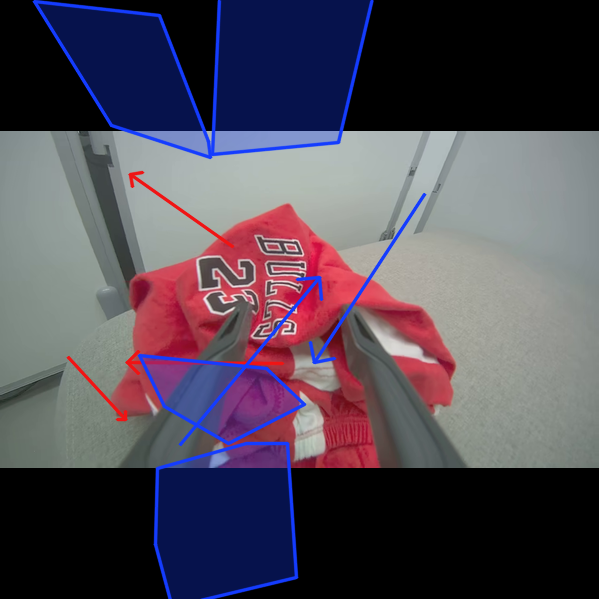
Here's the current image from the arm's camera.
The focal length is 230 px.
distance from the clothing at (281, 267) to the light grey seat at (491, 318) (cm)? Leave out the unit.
36.7
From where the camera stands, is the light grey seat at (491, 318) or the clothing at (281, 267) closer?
clothing
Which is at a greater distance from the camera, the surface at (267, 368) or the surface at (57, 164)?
surface at (57, 164)
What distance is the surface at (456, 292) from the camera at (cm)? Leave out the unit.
37.8
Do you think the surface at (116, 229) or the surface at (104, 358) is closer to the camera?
surface at (104, 358)
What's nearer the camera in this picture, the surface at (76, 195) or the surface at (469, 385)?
surface at (469, 385)
